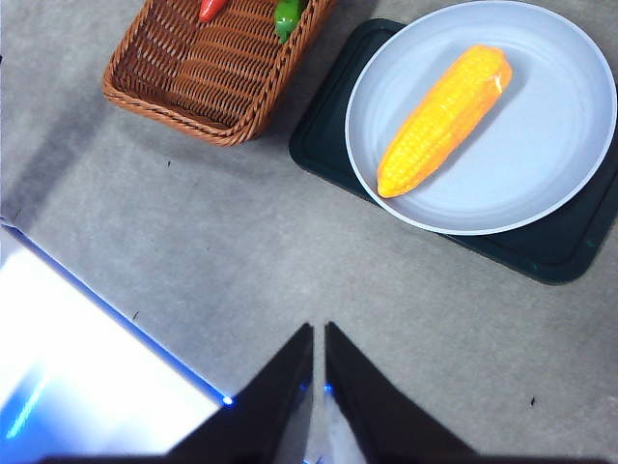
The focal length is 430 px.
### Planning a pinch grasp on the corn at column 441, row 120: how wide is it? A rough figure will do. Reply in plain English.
42 millimeters

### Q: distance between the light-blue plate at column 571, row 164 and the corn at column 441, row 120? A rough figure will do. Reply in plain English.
~100 millimeters

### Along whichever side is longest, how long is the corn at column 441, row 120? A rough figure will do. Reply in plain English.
I'd put the corn at column 441, row 120 at 138 millimeters.

